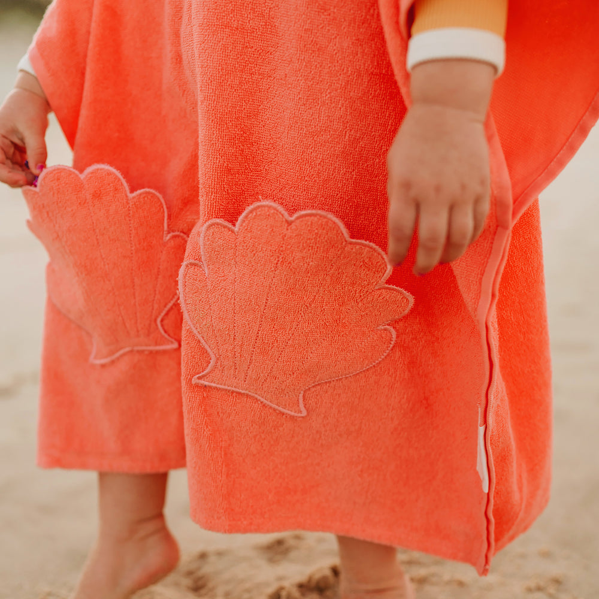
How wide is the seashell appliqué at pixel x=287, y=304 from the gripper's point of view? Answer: 13.6 cm.
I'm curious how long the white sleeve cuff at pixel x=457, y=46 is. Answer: 5.3 cm.
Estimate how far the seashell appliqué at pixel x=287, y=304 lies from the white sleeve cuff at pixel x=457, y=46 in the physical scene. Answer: 22.0 cm.
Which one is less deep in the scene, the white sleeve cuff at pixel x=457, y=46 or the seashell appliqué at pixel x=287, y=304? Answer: The white sleeve cuff.
